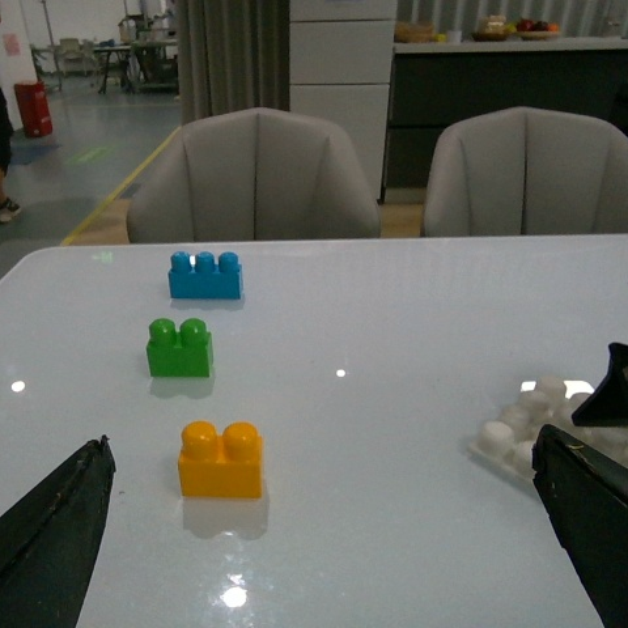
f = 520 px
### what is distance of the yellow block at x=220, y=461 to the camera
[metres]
0.395 metres

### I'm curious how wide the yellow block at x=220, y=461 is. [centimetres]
6.3 centimetres

